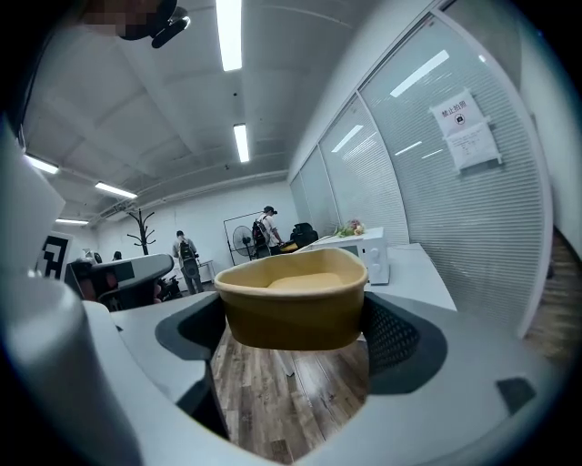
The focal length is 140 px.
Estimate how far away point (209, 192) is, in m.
4.113
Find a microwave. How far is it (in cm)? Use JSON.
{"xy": [370, 247], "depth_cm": 64.0}
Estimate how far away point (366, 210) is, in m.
1.606
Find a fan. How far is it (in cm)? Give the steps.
Pixel: (243, 243)
Endpoints: (244, 226), (244, 255)
Size in the image = 255 - 226 = 29 px
Real size ≈ 85.1 cm
Depth = focal length × real size / size in the image = 140 × 85.1 / 29 = 410.8 cm
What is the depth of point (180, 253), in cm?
261.7
